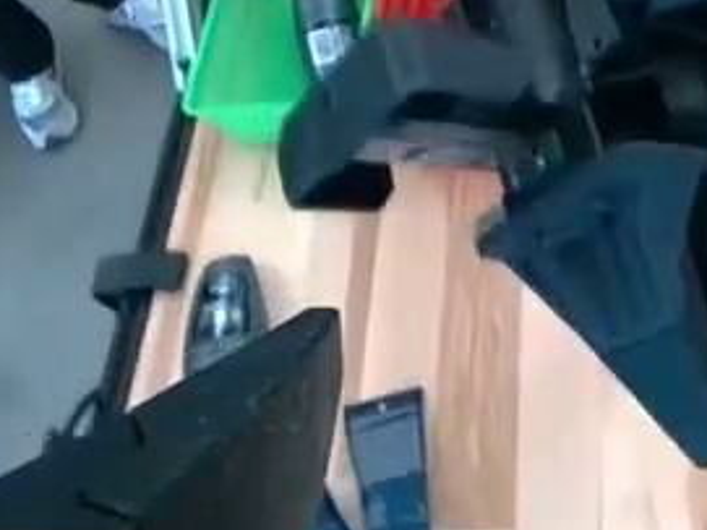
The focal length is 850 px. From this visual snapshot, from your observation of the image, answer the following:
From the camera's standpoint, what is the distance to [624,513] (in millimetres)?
418

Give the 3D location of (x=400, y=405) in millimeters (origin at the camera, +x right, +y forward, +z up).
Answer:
(27, 473, -77)

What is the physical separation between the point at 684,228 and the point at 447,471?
0.288 m

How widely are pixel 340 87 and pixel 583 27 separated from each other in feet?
0.229

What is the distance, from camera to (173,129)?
0.611m

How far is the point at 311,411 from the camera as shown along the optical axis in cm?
9.6

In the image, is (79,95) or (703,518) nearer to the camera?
(703,518)

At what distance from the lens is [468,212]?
516mm

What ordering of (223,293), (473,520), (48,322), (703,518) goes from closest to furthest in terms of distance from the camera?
(703,518) < (473,520) < (223,293) < (48,322)

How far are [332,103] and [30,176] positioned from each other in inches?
67.71

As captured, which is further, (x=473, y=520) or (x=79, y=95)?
(x=79, y=95)

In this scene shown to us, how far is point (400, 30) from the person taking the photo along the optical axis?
15.9 cm

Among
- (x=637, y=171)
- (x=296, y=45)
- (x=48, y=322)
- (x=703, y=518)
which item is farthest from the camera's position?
(x=48, y=322)

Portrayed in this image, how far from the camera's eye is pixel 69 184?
174.0 centimetres

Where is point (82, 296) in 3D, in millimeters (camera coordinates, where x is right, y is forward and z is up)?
(-472, 1608, -52)

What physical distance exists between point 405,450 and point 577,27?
0.296 m

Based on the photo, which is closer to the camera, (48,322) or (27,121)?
(48,322)

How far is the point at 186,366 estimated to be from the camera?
1.596 feet

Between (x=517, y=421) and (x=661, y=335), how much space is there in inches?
10.62

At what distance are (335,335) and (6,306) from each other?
1655 mm

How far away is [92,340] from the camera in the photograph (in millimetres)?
1560

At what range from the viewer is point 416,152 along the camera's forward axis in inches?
7.21

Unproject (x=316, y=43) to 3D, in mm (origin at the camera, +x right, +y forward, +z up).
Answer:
(-23, 564, 147)
